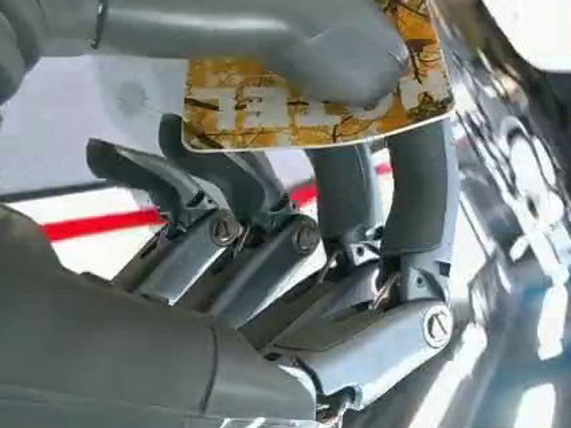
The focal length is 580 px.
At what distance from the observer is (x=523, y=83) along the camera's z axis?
1.98 metres

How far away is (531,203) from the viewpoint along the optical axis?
198.4 centimetres

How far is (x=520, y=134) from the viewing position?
1.98 meters

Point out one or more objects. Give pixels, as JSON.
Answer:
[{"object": "card", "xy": [241, 112]}]

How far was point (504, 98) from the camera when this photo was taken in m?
2.01
